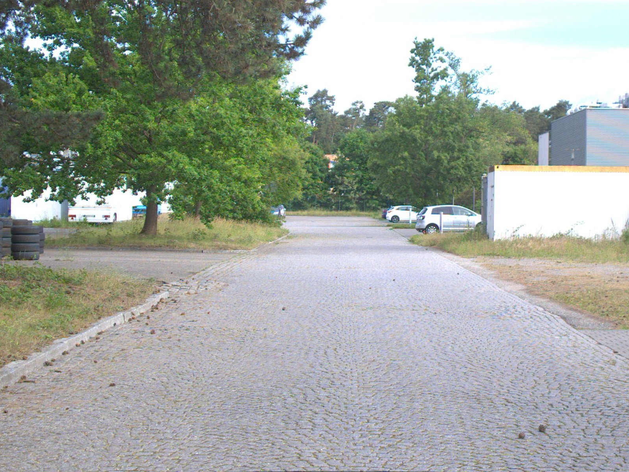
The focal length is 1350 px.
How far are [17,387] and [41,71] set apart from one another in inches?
1326

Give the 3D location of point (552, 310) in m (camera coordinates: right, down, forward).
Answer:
(3.48, 1.08, 19.71)

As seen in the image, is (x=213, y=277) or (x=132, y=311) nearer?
(x=132, y=311)

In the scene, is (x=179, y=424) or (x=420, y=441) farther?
(x=179, y=424)

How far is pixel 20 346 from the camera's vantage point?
13.1m

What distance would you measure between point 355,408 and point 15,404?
2743mm

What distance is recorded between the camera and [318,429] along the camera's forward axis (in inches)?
369

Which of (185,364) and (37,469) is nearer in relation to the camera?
(37,469)

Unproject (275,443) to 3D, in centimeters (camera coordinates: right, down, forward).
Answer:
(-26, 135, 880)

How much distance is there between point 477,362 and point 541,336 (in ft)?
9.97

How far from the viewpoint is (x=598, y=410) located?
10.4 meters

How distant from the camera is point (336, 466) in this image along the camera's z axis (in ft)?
26.4

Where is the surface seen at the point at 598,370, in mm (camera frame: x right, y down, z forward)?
(2746, 1289, 12996)

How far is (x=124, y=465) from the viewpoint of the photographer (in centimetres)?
804

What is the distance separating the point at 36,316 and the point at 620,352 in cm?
665

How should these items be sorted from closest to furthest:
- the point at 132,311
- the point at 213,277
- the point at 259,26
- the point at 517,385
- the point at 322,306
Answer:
1. the point at 517,385
2. the point at 132,311
3. the point at 322,306
4. the point at 259,26
5. the point at 213,277

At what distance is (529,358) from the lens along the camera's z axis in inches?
540

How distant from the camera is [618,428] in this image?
9668 mm

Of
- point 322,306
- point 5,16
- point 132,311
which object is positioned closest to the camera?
point 132,311

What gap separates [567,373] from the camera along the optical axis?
12.6 m

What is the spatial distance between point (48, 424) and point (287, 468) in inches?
96.5

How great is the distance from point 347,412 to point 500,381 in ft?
7.45

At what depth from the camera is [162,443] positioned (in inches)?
348
